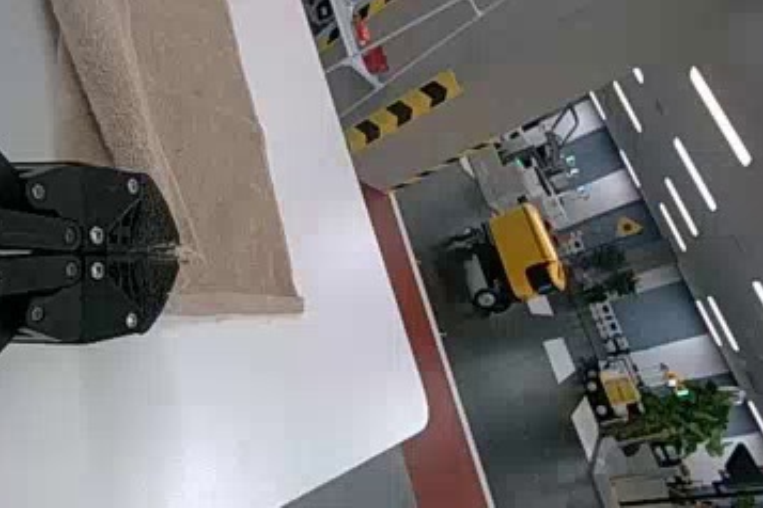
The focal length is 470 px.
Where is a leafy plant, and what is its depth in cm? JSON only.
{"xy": [687, 417], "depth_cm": 698.6}
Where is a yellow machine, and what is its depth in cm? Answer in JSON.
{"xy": [520, 246], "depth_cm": 383.1}
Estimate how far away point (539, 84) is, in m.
2.322
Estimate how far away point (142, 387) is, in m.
0.283
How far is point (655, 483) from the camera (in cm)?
520.8
